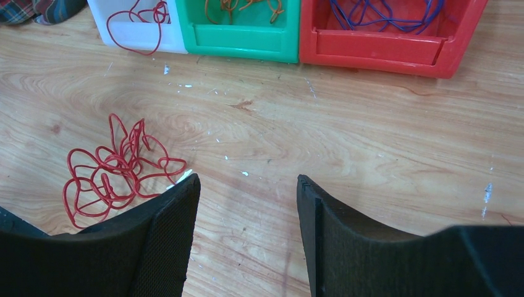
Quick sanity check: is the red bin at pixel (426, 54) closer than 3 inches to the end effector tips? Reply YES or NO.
NO.
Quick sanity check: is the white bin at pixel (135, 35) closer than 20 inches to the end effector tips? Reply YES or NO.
YES.
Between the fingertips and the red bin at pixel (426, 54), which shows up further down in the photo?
The fingertips.
